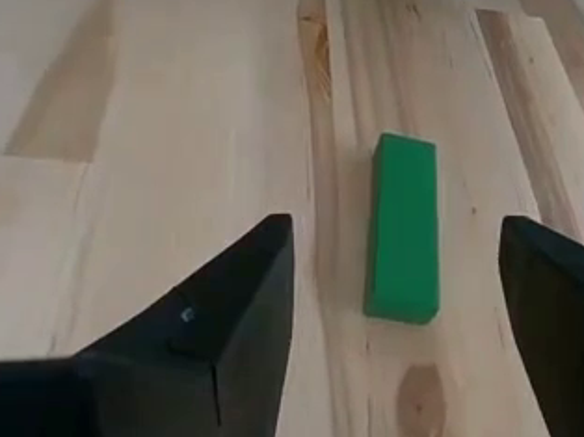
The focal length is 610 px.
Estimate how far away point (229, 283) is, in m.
0.077
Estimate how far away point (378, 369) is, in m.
0.198
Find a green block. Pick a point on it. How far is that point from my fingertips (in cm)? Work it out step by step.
Where the fingertips would meet: pixel (415, 241), depth ≈ 10.9 cm
Green block: pixel (400, 227), depth ≈ 22.1 cm
Ahead = object depth − fingertip depth = 22.1 − 10.9 = 11.2 cm
Right of the fingertips ≈ 0.5 cm
Down from the fingertips ≈ 1.4 cm
Straight-line distance = √(ahead² + right² + down²) = √(11.2² + 0.5² + 1.4²) = 11.3 cm
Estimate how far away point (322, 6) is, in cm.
31.9
